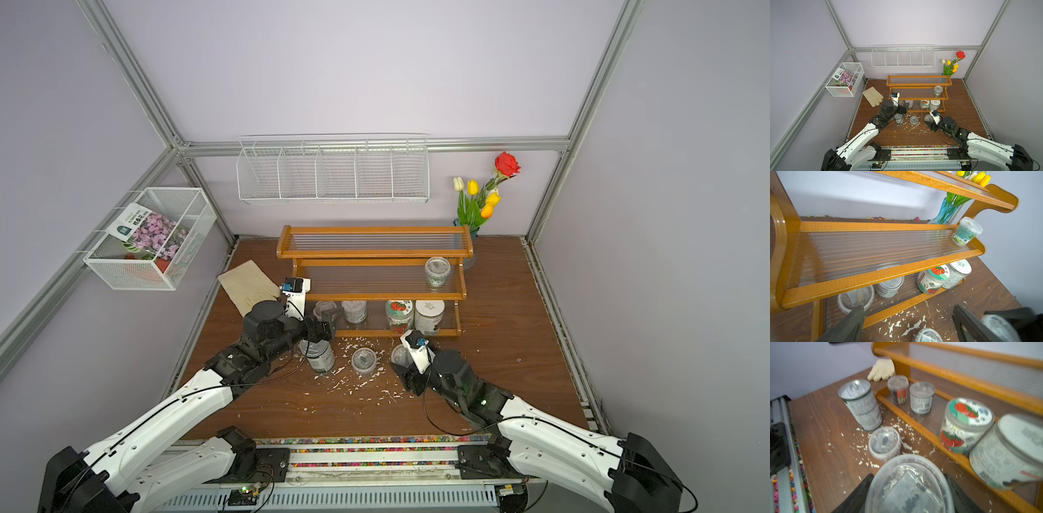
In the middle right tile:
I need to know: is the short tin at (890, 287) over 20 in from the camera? No.
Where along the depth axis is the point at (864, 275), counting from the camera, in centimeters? Depth: 15.7 cm.
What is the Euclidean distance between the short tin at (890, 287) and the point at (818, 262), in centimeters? I'd say 15.1 cm.
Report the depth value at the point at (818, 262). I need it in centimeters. I'd say 15.0 cm.
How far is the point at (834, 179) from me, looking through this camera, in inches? 14.2 in, roughly.
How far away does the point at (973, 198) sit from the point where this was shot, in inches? 6.5 in or so.
